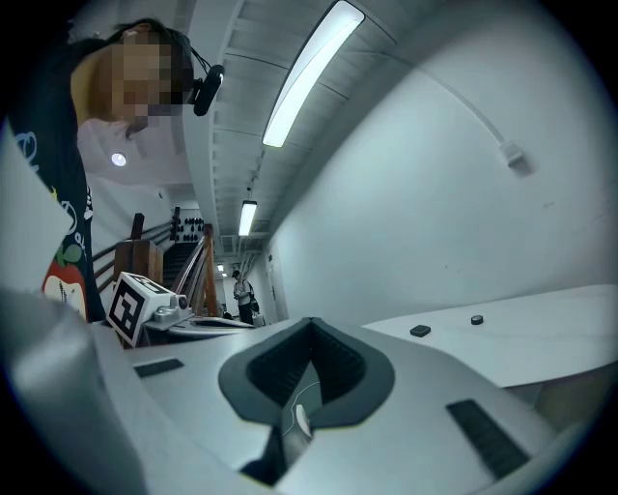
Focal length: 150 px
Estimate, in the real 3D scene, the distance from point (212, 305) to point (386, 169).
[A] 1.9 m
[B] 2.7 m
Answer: B
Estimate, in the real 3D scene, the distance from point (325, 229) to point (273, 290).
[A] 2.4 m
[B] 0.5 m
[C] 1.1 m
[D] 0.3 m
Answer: A
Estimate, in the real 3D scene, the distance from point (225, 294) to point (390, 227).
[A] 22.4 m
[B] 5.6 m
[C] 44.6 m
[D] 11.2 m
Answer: B
